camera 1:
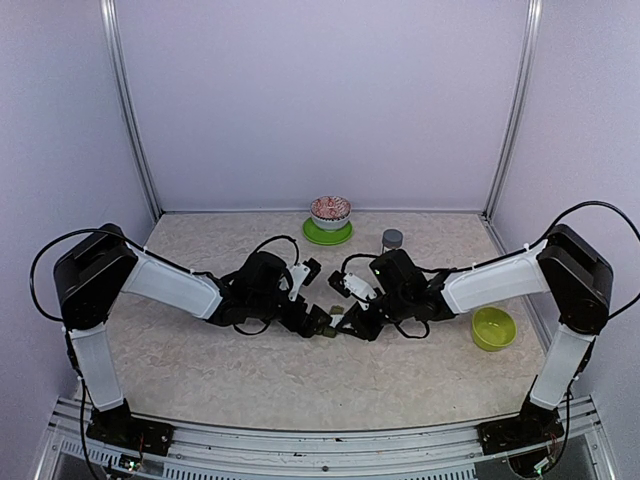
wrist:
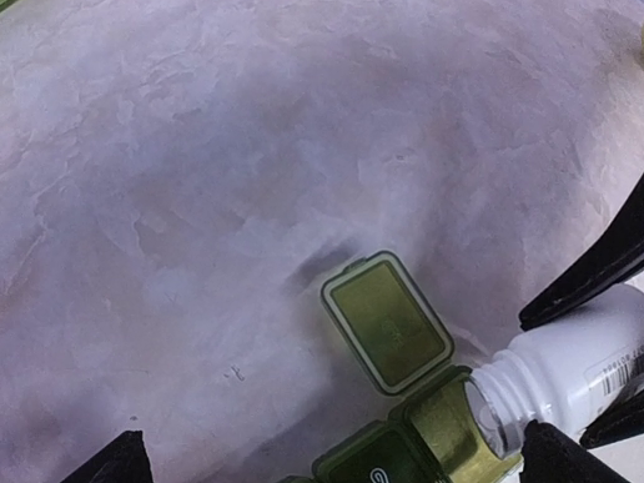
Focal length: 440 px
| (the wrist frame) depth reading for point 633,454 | 0.144 m |
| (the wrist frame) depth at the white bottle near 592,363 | 0.090 m |
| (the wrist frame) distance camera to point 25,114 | 0.159 m |
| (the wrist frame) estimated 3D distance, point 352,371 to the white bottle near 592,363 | 0.077 m |
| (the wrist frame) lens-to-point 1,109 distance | 0.158 m |
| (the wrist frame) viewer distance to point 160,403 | 0.126 m |
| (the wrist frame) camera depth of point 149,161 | 0.161 m |
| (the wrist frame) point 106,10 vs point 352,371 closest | point 352,371 |
